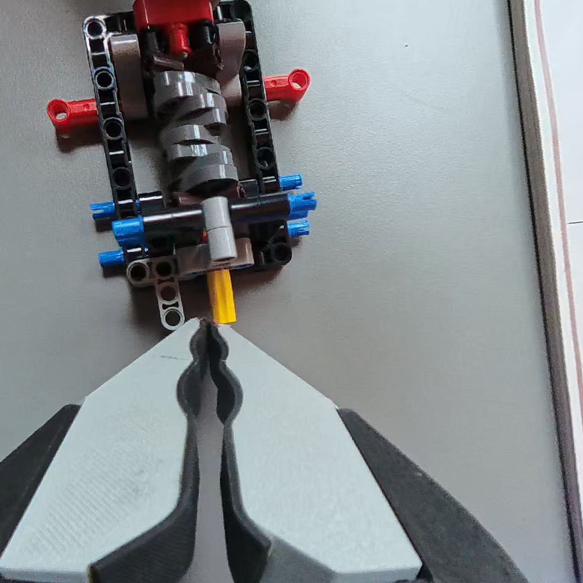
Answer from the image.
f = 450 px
Q: Would the yellow axle @ 222,302 be more than 200 millimeters from the camera in this shot?
A: No.
Q: How far does the surface at 261,116 lie from the point of view of this shot? In mm, please.
A: About 163 millimeters.
Q: Is the surface at 533,525 out past 240 millimeters from the camera?
A: No.
Q: camera to the surface at 150,38 distance pls
In mm, please.
A: About 141 millimeters.
